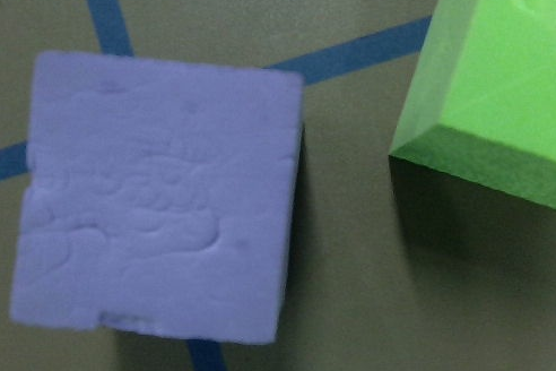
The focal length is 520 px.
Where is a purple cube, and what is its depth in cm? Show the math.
Pixel: (156, 219)
Endpoints: (144, 333), (171, 63)
Apparent size = √((171 - 144)² + (333 - 63)²) = 271 px
Actual size ≈ 5.9 cm
Distance from the camera = focal length · actual size / apparent size = 520 · 5.9 / 271 = 11.3 cm
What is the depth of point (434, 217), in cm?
17.1
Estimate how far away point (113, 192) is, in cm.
11.4
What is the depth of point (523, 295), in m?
0.17
